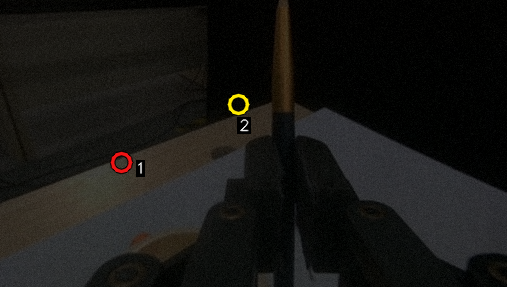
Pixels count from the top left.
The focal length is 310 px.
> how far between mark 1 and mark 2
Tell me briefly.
Around 1195 mm, point to point.
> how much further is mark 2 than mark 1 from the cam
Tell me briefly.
By about 1168 mm.
